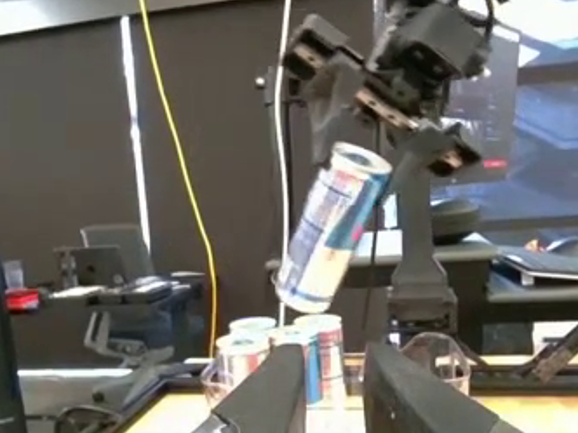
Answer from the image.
tool tip to the blue-tabbed soda can near column 349, row 186, distance please It measures 0.325 metres.
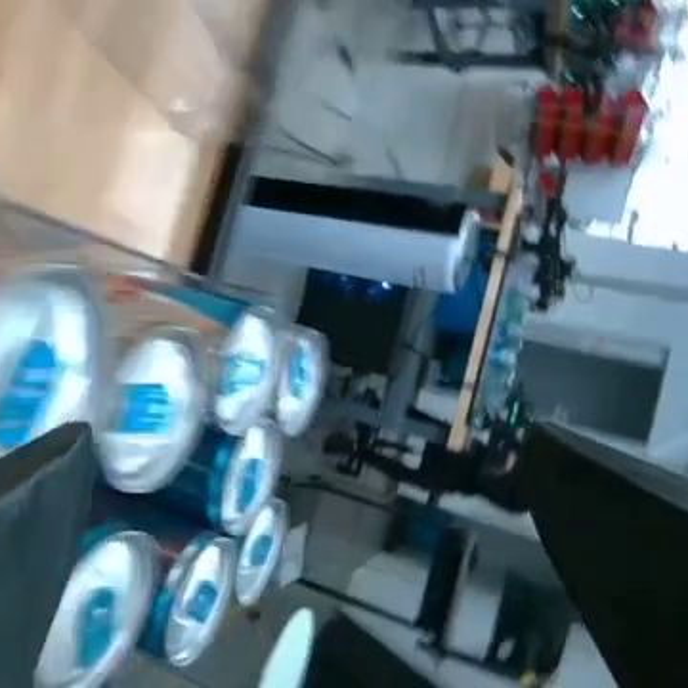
tool tip to the blue can near column 218, row 490, distance please It measures 0.151 metres.
